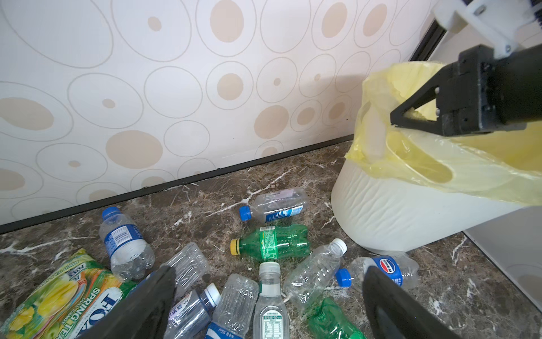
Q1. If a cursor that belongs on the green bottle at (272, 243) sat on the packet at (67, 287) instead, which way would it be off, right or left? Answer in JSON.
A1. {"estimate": "left"}

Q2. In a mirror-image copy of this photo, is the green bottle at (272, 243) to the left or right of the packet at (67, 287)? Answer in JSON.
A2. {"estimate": "left"}

